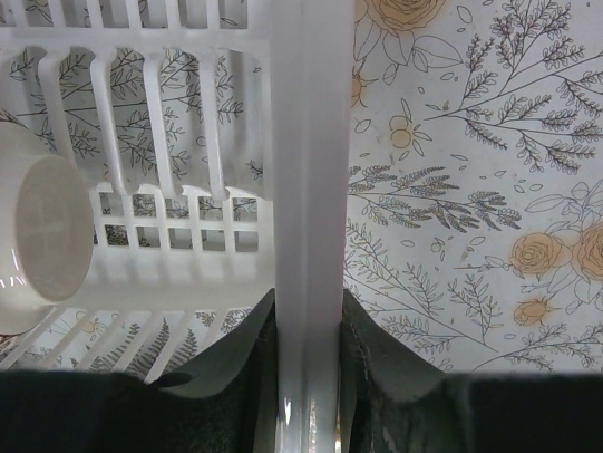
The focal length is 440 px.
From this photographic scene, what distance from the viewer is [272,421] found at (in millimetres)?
115

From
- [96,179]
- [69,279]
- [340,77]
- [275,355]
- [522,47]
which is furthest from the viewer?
[96,179]

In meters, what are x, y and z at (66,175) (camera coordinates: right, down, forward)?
(-0.089, -0.019, 0.166)

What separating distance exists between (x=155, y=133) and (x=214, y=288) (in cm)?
10.1

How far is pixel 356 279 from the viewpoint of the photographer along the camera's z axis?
0.880 feet

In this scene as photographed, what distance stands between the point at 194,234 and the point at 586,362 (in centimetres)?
26.0

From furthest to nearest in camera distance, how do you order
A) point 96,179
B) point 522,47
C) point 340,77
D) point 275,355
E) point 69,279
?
point 96,179 > point 522,47 > point 69,279 > point 275,355 > point 340,77

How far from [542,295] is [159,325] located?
0.25 metres

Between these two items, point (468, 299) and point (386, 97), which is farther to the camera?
point (468, 299)

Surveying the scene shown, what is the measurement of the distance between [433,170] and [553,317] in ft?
0.40

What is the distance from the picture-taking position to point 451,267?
0.26 meters

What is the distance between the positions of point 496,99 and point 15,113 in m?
0.26

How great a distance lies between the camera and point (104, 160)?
0.26m

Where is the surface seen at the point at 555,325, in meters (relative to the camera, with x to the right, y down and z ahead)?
(0.158, 0.061, 0.264)

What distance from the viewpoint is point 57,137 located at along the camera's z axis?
0.25m

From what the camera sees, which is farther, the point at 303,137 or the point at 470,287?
the point at 470,287

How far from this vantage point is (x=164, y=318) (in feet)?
0.96

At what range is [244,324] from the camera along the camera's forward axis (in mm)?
115

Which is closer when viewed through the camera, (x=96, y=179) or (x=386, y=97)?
(x=386, y=97)

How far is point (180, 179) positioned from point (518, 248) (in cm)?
20.0

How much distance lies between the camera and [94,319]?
0.30m

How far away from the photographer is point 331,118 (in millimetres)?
93

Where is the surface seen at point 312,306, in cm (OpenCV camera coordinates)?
(0.3, 2.0, 10.9)
